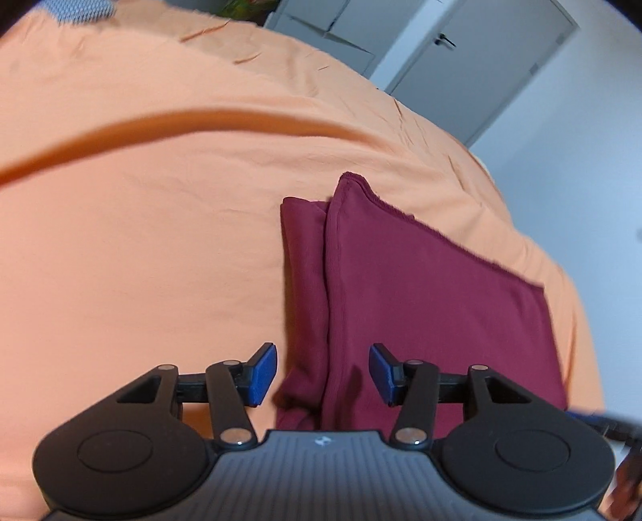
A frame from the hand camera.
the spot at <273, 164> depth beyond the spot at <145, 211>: 8.5cm.
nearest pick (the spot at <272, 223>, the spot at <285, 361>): The spot at <285, 361>.
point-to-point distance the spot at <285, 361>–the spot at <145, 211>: 13.8cm.
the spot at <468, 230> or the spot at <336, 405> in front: The spot at <336, 405>.
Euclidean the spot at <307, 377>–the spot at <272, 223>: 11.9cm.
